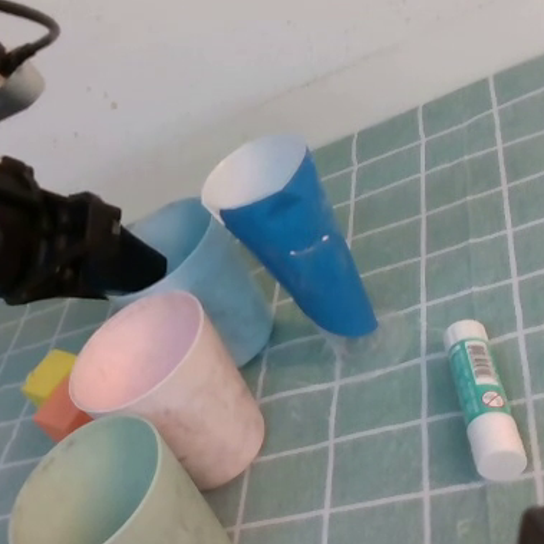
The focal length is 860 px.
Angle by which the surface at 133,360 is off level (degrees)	58
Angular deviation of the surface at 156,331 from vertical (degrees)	35
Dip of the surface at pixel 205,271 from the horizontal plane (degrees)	85
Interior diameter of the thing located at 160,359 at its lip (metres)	0.069
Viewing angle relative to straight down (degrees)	56
